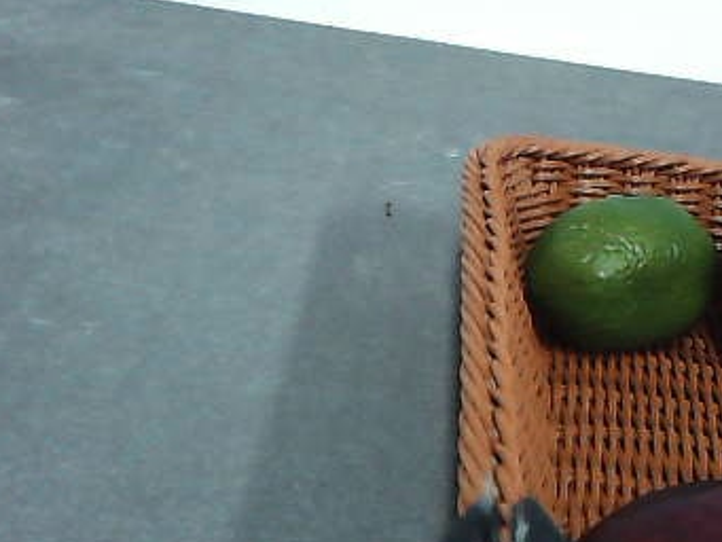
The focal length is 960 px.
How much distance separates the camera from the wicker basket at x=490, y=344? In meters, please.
Maybe 0.266 meters.
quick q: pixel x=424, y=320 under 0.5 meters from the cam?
yes
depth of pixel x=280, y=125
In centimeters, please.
It's roughly 55.6 centimeters from the lens.
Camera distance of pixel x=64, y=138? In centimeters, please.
Somewhere near 51.0 centimeters.
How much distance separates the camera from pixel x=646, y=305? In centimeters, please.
About 33.2 centimeters from the camera.
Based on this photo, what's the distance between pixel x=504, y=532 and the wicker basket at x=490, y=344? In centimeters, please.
Looks like 13.8 centimeters.
